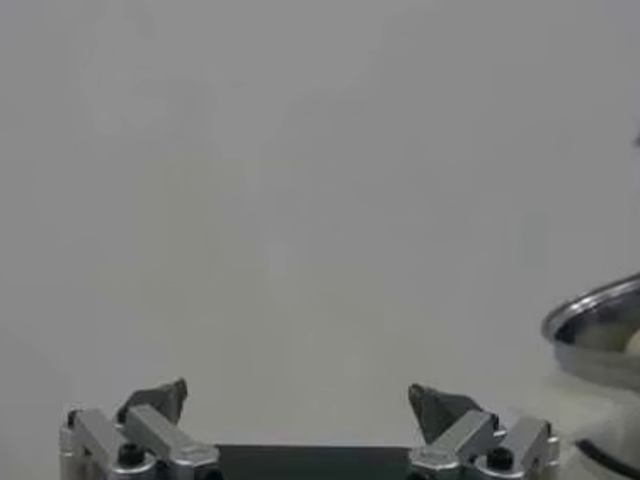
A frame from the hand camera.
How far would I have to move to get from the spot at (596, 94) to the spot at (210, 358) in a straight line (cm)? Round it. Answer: Estimated: 54 cm.
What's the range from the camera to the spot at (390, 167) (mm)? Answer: I'd say 655 mm.
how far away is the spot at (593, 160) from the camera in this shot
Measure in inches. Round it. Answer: Approximately 27 in.
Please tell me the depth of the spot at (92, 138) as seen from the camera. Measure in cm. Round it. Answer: It's about 62 cm away.
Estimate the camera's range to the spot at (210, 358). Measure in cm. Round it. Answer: Estimated at 64 cm.
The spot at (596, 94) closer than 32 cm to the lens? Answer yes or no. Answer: No
